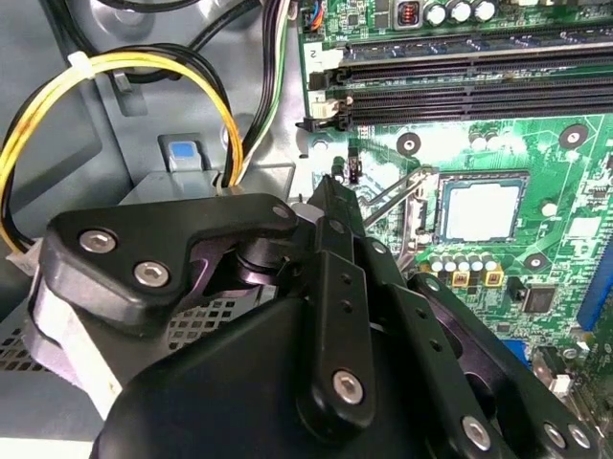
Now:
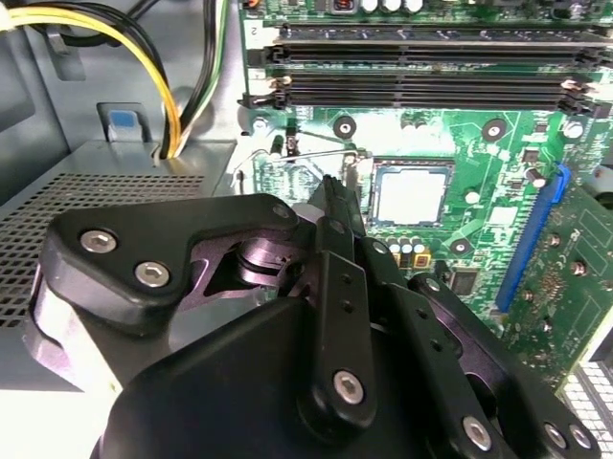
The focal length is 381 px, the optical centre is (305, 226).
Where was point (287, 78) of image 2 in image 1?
[349, 99]
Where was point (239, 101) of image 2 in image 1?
[299, 125]
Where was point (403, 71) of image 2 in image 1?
[471, 82]
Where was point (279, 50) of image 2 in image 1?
[342, 71]
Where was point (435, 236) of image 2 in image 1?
[507, 252]
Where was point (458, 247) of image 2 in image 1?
[533, 262]
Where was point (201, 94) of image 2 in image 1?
[262, 120]
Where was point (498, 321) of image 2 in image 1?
[580, 340]
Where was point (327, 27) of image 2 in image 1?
[390, 44]
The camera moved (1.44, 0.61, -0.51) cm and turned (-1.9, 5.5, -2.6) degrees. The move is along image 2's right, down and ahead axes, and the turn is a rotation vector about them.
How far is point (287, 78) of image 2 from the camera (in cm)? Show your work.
Match in image 1: (349, 99)
Lens distortion: small
Corrected for the turn = (349, 99) rotated by (1.9, -5.5, 2.6) degrees = (319, 87)
Parallax in x = 319 − 287 = 32 px
Pixels from centre = 319 − 305 = 14 px
Depth = (focal length × move right − pixels from centre × move ahead) ÷ parallax = (381 × 1.44 − 14 × (-0.51)) ÷ 32 = (548.64 − (-7.14)) ÷ 32 = 555.78 ÷ 32 = 17.4 cm
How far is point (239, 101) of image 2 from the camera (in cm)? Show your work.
Match in image 1: (299, 125)
Lens distortion: small
Corrected for the turn = (299, 125) rotated by (1.9, -5.5, 2.6) degrees = (267, 110)
Parallax in x = 267 − 239 = 28 px
Pixels from centre = 267 − 305 = -38 px
Depth = (focal length × move right − pixels from centre × move ahead) ÷ parallax = (381 × 1.44 − (-38) × (-0.51)) ÷ 28 = (548.64 − 19.38) ÷ 28 = 529.26 ÷ 28 = 18.9 cm
